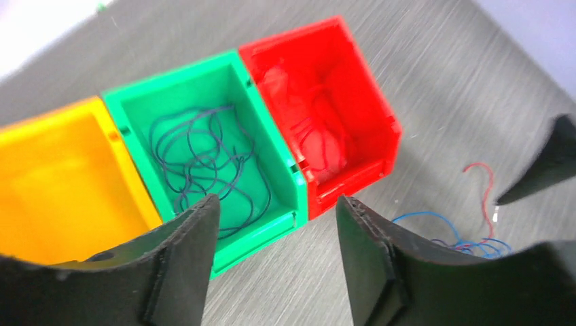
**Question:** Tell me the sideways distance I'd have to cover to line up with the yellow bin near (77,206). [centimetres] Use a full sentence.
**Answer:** The arm's lateral step to align the jaws with the yellow bin near (77,206) is 20.0 cm left.

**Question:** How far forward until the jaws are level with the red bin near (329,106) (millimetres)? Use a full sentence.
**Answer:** The remaining forward travel before the fingers are even with the red bin near (329,106) is 213 mm.

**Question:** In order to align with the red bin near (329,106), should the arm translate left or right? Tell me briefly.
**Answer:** The red bin near (329,106) lies to the gripper's right.

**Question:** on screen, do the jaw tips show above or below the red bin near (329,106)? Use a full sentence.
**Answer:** In the shot, the jaw tips are below the red bin near (329,106).

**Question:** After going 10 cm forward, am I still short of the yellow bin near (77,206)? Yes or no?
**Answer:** No

